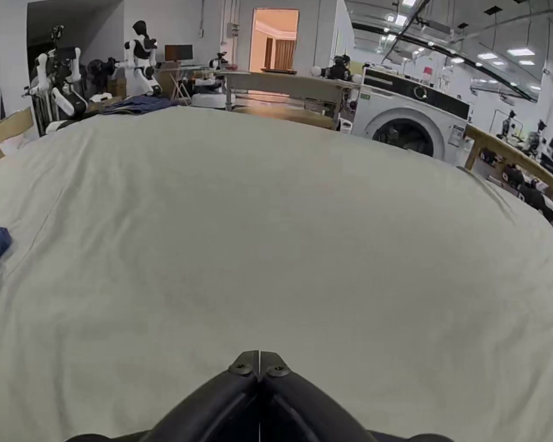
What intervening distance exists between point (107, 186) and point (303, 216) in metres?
0.310

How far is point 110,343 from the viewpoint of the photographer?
0.477 feet

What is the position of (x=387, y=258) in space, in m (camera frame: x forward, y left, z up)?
(0.274, -0.132, -0.042)

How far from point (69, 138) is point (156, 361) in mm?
768

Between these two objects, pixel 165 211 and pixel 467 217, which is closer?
pixel 165 211

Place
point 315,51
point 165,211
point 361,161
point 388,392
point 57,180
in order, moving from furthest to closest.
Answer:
point 315,51 > point 361,161 > point 57,180 > point 165,211 > point 388,392

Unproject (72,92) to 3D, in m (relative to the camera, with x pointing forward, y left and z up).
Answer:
(1.887, 2.208, 1.514)

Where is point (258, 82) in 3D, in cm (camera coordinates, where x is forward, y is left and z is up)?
(135.0, 9.7, 83.6)

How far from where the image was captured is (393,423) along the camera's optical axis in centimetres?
12.3

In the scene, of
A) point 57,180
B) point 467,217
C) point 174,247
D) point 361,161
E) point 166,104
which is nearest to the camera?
point 174,247

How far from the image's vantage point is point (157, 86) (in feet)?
10.079

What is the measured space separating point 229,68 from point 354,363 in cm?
190.8

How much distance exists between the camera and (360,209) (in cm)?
35.9

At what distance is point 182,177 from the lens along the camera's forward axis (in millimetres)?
379

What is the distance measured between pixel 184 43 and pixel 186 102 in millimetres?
2096

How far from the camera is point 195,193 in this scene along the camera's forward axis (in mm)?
341

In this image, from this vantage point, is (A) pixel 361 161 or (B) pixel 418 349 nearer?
(B) pixel 418 349

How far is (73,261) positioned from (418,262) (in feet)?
1.315

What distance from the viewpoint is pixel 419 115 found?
3.441 ft

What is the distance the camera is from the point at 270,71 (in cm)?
137.7

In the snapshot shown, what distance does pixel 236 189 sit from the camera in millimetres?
363

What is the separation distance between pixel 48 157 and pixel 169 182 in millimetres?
422

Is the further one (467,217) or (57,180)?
(467,217)
